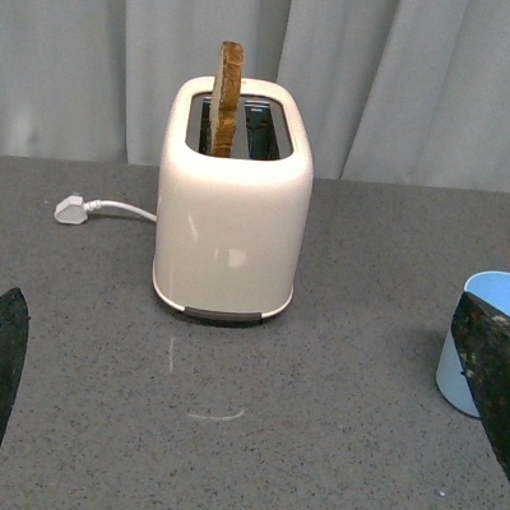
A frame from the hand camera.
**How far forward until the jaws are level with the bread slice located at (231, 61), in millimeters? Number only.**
328

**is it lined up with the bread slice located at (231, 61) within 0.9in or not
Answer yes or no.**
No.

